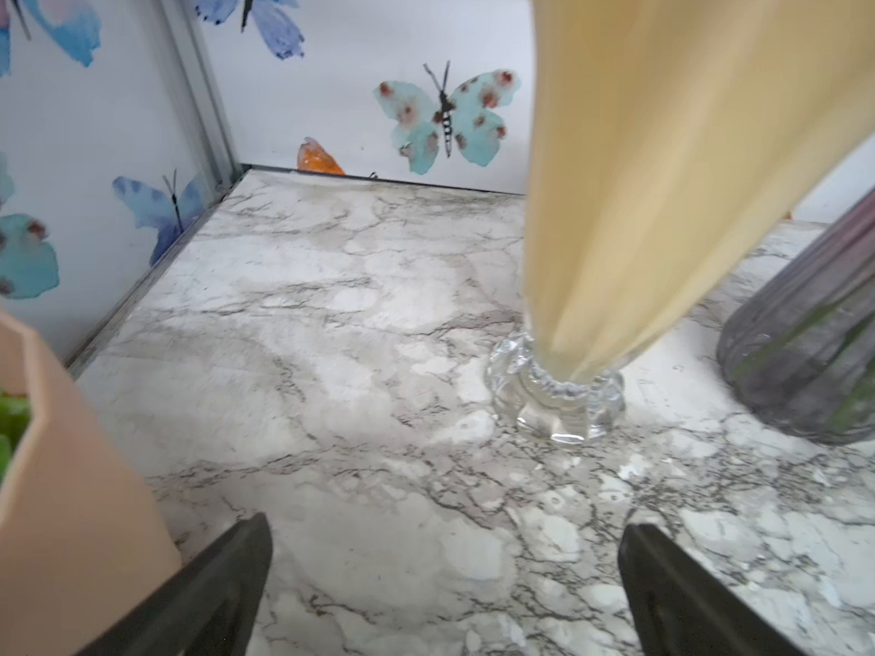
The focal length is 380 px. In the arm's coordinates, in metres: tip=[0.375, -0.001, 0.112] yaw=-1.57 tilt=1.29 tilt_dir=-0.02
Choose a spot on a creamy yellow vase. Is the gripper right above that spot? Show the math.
Creamy yellow vase: pixel (709, 91)
Spot straight below the gripper: (427, 630)
Offset right in the image ≈ 0.057 m
Offset up in the image ≈ 0.065 m
Image right, in the arm's axes = (cos(yaw), sin(yaw)) = (cos(-1.57), sin(-1.57)) = (0.001, -1.000)
Image up, in the arm's axes = (-sin(yaw), cos(yaw)) = (1.000, 0.001)
Move = offset right * image right + offset up * image up = 0.057 * (0.001, -1.000) + 0.065 * (1.000, 0.001) = (0.065, -0.057) m
Target = tip + move = (0.375, -0.001) + (0.065, -0.057) = (0.440, -0.058) m
Distance to move = sqrt(0.065^2 + (-0.057)^2) = 0.086 m
Lined up (within 0.02 m)? 0.086 >= 0.02, so no
